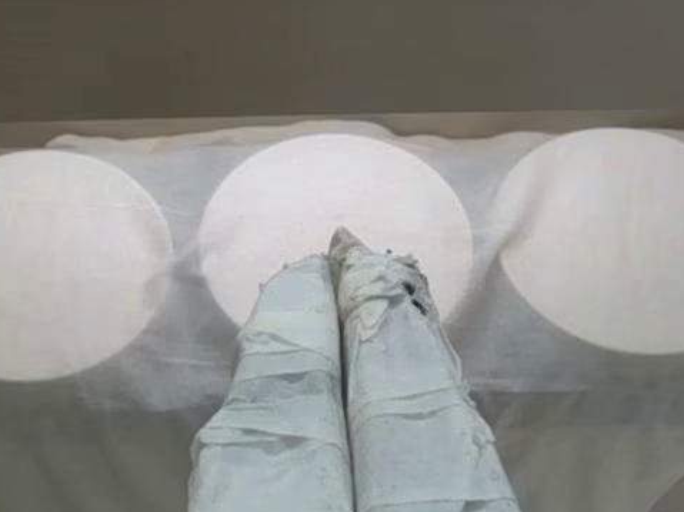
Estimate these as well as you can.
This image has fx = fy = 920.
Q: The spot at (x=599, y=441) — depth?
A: approximately 834 millimeters
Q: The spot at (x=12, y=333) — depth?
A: approximately 758 millimeters
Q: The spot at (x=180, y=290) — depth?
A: approximately 799 millimeters
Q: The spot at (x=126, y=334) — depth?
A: approximately 770 millimeters
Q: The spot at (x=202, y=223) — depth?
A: approximately 834 millimeters
